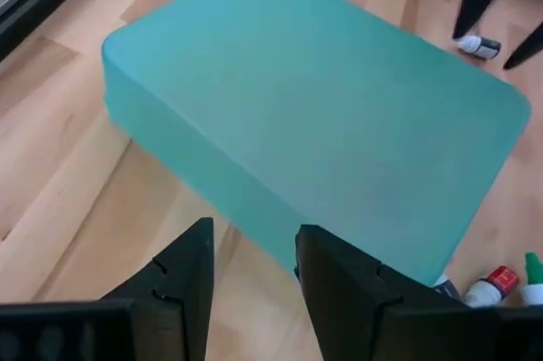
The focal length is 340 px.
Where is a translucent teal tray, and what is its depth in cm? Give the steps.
Pixel: (327, 125)
Opposite edges: (117, 31), (472, 215)
Span in the image = √((472 − 117)² + (215 − 31)²) = 400 px
Actual span ≈ 24.5 cm
Depth = focal length × actual span / span in the image = 340 × 24.5 / 400 = 20.8 cm
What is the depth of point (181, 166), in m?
0.247
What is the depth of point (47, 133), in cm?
26.0
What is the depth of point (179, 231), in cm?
24.5
